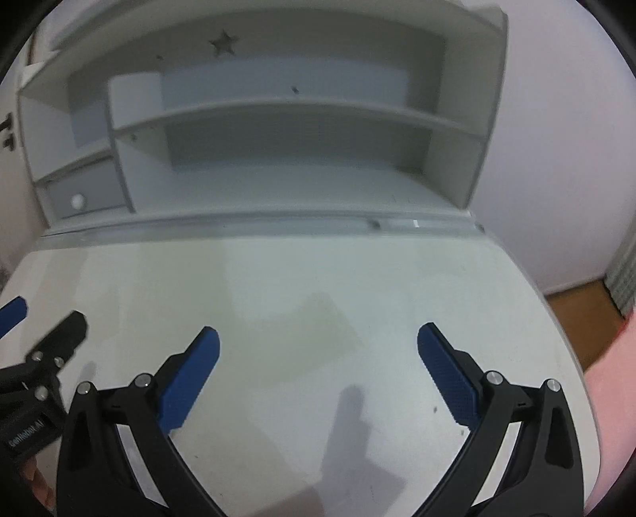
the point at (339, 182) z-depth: 33 centimetres
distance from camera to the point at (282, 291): 18 centimetres
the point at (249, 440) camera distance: 10 centimetres
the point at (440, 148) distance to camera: 35 centimetres
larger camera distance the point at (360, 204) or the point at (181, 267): the point at (360, 204)
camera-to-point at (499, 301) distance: 18 centimetres
